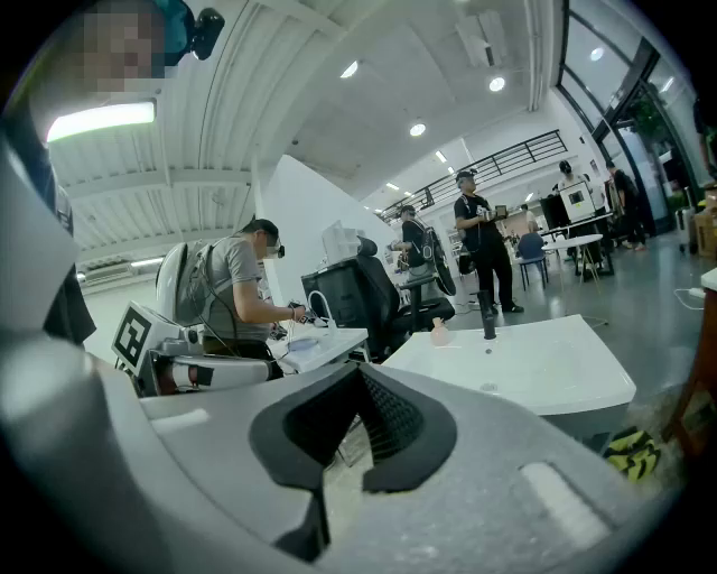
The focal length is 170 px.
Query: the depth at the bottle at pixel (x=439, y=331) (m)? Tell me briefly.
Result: It's roughly 0.62m from the lens.
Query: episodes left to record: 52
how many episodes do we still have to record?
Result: 52 episodes
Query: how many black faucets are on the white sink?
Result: one
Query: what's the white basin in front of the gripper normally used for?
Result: It's normally used for washing hands or rinsing things.
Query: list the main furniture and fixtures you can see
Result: office chair, sink, tables, stool
